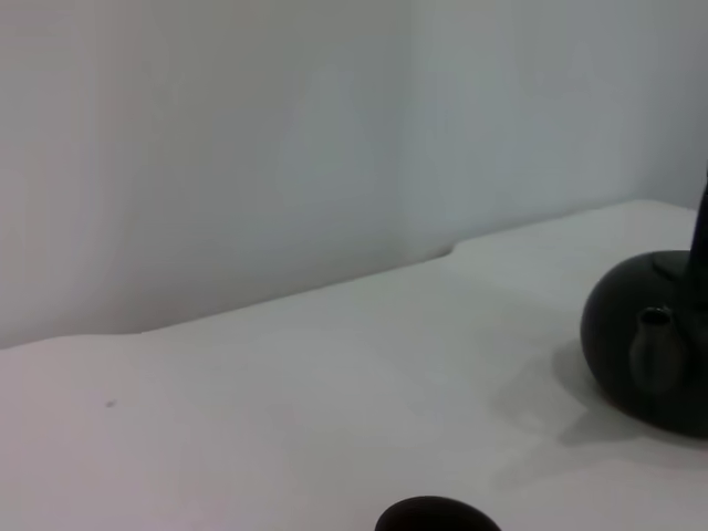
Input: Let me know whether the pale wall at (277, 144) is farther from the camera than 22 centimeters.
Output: yes
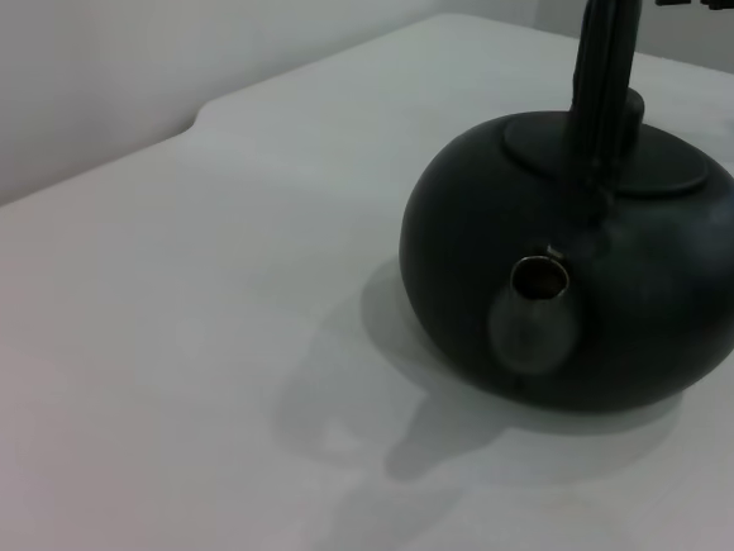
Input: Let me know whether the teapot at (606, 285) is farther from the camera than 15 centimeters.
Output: yes
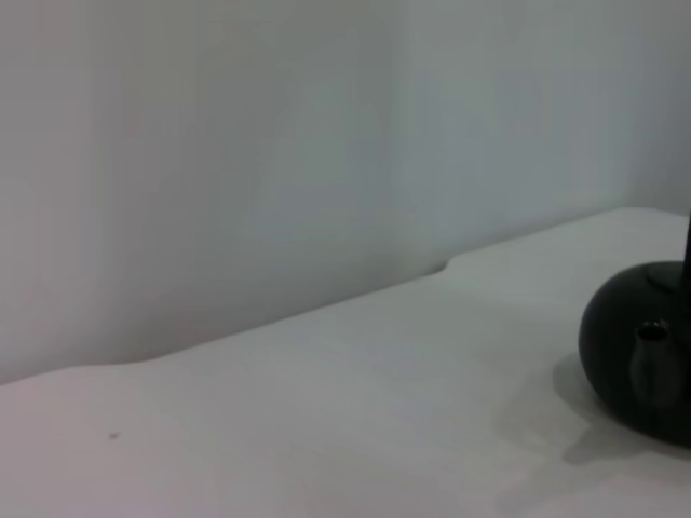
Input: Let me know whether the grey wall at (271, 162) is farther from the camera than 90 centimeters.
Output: no
